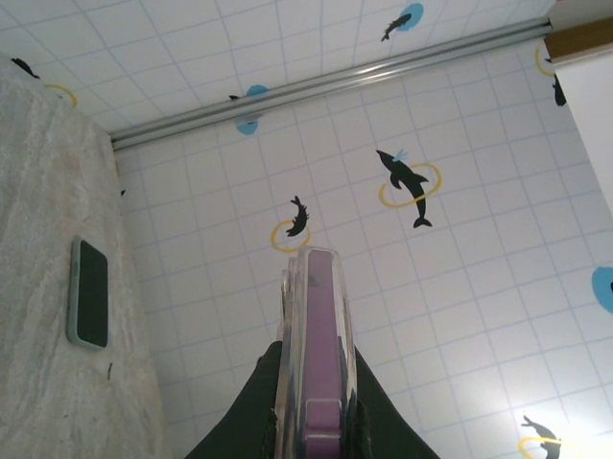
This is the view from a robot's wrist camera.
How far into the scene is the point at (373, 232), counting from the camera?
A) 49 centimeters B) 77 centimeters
B) 77 centimeters
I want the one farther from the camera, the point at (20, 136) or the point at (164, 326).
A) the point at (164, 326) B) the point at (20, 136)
A) the point at (164, 326)
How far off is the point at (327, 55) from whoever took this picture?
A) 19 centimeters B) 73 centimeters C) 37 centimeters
B) 73 centimeters
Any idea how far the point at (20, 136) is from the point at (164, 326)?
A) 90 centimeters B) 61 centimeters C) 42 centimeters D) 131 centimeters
C) 42 centimeters
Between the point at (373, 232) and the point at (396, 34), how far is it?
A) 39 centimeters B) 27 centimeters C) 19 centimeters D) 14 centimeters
A) 39 centimeters
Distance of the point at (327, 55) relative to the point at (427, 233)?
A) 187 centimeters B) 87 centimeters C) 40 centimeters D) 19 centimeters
C) 40 centimeters
